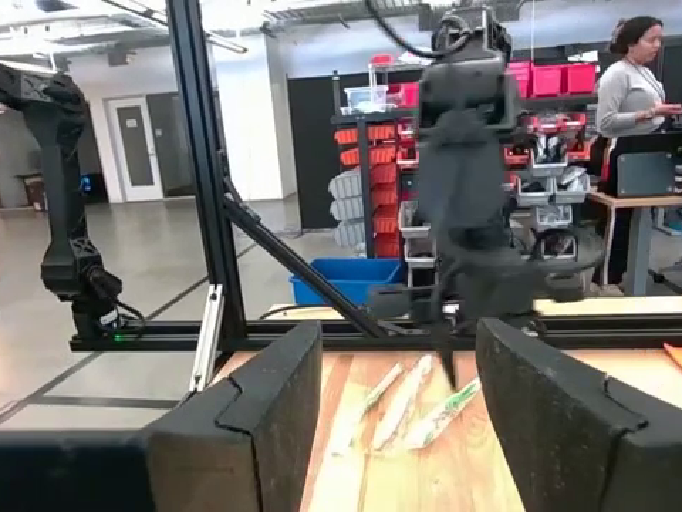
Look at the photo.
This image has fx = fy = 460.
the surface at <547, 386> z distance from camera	72 mm
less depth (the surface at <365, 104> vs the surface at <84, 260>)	the surface at <84, 260>
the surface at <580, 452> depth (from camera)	64 mm
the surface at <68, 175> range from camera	660 mm
